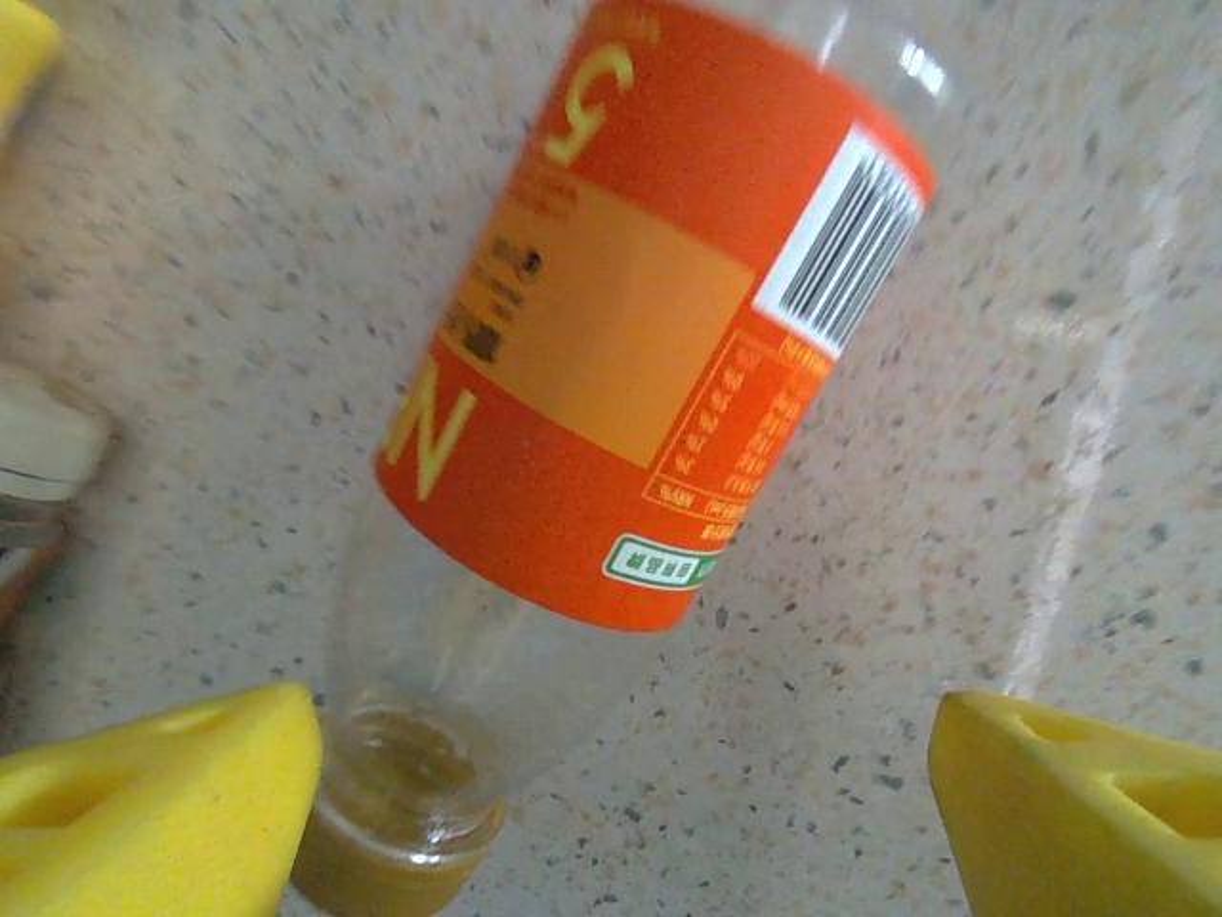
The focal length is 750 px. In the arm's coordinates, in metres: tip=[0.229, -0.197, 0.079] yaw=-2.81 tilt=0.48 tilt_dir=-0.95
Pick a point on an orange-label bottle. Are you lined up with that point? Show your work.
Orange-label bottle: at (650, 325)
Spot straight below the gripper: (666, 618)
Offset right in the picture ≈ 0.003 m
Offset up in the picture ≈ 0.050 m
Picture right, in the arm's axes = (cos(yaw), sin(yaw)) = (cos(-2.81), sin(-2.81)) = (-0.946, -0.326)
Picture up, in the arm's axes = (-sin(yaw), cos(yaw)) = (0.326, -0.946)
Move = offset right × picture right + offset up × picture up = 0.003 × (-0.946, -0.326) + 0.050 × (0.326, -0.946) = (0.013, -0.048) m
Target = tip + move = (0.229, -0.197) + (0.013, -0.048) = (0.242, -0.245) m
Length of the move = √(0.013² + (-0.048)²) = 0.050 m
Lined up (within 0.02 m)? 0.050 ≥ 0.02, so no
